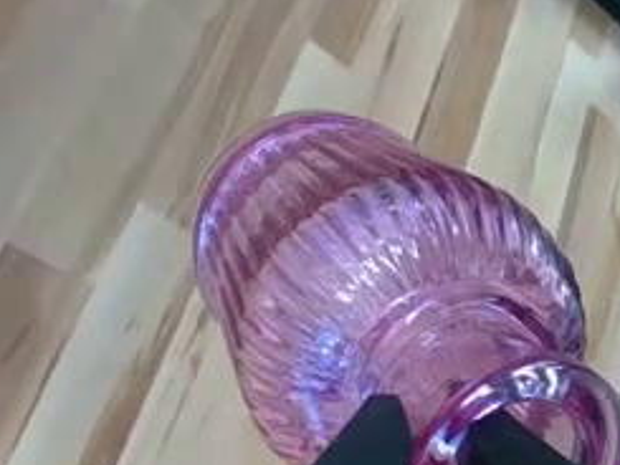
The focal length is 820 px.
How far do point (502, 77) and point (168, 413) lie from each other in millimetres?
335

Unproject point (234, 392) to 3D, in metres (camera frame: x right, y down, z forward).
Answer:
(-0.038, 0.082, 0.415)

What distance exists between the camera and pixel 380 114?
510 millimetres

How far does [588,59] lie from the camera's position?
63.5 cm

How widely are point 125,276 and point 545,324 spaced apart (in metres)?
0.30

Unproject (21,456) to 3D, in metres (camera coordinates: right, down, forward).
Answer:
(-0.124, 0.097, 0.357)

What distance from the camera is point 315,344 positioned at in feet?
0.41

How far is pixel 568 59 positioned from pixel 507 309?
545 millimetres

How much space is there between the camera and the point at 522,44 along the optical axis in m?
0.60

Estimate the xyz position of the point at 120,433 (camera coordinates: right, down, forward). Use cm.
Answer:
(-8.8, 9.4, 38.1)

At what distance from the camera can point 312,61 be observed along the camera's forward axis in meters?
0.49

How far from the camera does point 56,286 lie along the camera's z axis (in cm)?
38.3

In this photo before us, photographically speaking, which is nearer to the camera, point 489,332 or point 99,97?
point 489,332

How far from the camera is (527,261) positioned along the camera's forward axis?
13.1 cm

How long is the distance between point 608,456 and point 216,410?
1.035ft

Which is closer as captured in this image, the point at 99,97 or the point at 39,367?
the point at 39,367

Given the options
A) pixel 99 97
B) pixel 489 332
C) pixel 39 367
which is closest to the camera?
pixel 489 332

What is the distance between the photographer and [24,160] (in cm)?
39.0

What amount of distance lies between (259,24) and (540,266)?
1.226ft

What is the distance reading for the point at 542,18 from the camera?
2.019 feet

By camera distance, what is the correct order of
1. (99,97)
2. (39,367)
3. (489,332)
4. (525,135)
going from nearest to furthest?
(489,332), (39,367), (99,97), (525,135)

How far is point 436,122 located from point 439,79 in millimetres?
31
